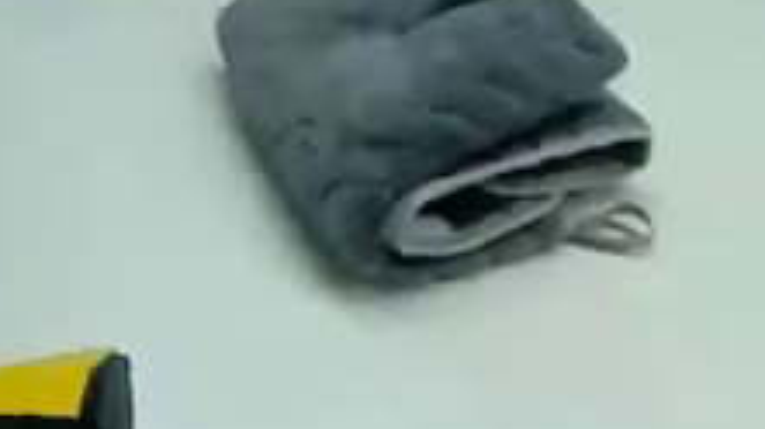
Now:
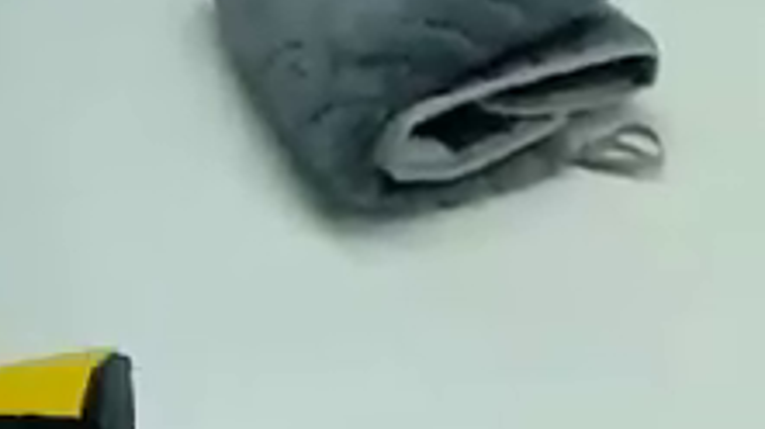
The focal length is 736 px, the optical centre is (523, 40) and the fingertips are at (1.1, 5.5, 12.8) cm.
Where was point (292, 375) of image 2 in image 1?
out of view
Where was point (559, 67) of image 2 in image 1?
[557, 150]
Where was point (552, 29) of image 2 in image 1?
[549, 114]
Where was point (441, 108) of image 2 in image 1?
[445, 190]
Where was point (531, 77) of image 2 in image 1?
[531, 160]
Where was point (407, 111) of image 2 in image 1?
[413, 192]
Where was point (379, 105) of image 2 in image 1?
[386, 186]
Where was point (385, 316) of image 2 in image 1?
[389, 382]
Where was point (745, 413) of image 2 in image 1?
out of view
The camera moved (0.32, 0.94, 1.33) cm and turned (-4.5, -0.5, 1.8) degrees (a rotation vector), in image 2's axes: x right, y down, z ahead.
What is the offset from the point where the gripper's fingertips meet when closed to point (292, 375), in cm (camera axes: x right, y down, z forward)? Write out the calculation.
In image 1: out of view, so can't triangulate
Depth by eye ≈ 16.5 cm
Right of the camera ≈ -5.8 cm
Down from the camera ≈ 8.4 cm
From the fingertips = (right, down, depth) - fingertips = (-5.8, 8.4, 16.5) - (1.1, 5.5, 12.8) = (-6.9, 2.9, 3.7) cm
Between the fingers? no
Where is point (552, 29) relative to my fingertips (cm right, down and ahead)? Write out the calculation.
In image 1: (549, 114)
Lens distortion: small
Corrected for the turn = (549, 114) rotated by (4.5, 0.5, -1.8) degrees = (557, 55)
Shift in y = 55 - 29 = 26 px
Pixels from centre = 55 - 40 = 15 px
Depth = (focal length · move down - pixels from centre · move ahead) / shift = (736 · 0.94 - 15 · 1.33) / 26 = (691.84 - 19.95) / 26 = 671.89 / 26 = 25.8 cm
Right of the camera = (x - centre x) · depth / focal length = (552 - 523) · 25.8 / 736 = 1.0 cm
Down from the camera = (y - centre y) · depth / focal length = (29 - 40) · 25.8 / 736 = -0.4 cm
From the fingertips = (right, down, depth) - fingertips = (1.0, -0.4, 25.8) - (1.1, 5.5, 12.8) = (-0.1, -5.9, 13.0) cm
Between the fingers? no
